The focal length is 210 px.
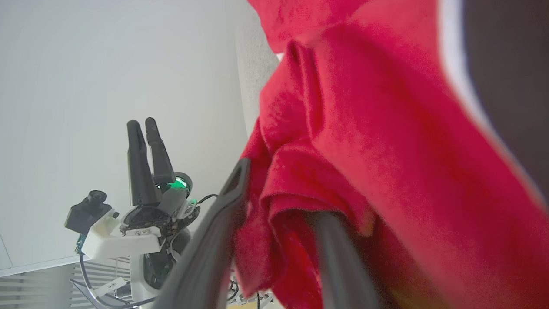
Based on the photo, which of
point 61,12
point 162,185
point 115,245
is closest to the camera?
point 115,245

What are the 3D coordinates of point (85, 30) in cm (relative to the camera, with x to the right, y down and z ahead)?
(-52.5, -34.5, 55.5)

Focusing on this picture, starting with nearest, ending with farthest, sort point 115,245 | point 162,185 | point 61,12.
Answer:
point 115,245
point 162,185
point 61,12

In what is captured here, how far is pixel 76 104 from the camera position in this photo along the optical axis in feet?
1.828

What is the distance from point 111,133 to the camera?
1.913 feet

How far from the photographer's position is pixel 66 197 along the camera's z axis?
0.557 meters

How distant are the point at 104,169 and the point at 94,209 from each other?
449mm

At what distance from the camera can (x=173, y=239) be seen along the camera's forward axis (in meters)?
0.230

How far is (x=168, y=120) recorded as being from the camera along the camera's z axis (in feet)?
2.033

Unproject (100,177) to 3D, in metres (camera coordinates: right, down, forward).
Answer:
(-0.490, 0.064, 0.580)

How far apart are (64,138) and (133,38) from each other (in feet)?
1.113

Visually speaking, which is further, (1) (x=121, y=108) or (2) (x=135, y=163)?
(1) (x=121, y=108)

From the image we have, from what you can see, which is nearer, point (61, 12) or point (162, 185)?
point (162, 185)

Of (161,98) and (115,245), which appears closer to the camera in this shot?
(115,245)

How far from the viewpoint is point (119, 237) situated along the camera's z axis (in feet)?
0.656

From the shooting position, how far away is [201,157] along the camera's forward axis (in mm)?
648

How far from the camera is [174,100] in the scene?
62.5 cm

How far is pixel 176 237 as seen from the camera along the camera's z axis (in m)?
0.233

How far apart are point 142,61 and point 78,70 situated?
6.62 inches

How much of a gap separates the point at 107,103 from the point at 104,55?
13.4 centimetres

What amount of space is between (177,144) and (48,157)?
33.7 centimetres

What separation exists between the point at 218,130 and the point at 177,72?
206mm

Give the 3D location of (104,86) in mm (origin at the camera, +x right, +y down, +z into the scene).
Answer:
(-476, -190, 575)
